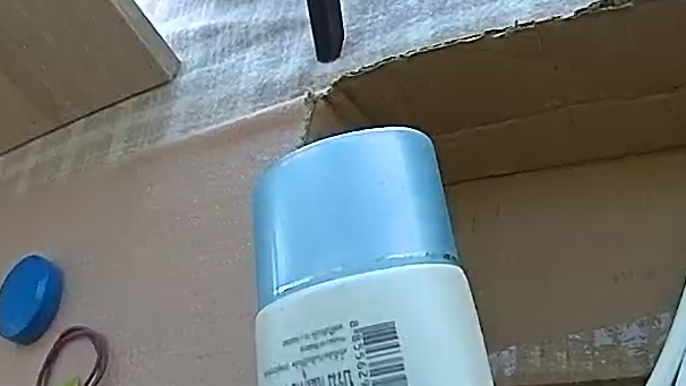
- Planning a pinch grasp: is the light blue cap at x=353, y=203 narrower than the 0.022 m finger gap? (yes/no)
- No.
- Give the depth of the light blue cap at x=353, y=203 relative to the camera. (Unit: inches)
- Its depth is about 4.9 in.
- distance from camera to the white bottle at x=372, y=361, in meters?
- Approximately 0.114 m.
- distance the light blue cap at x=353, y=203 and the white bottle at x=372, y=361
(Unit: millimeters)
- My estimate is 29 mm.
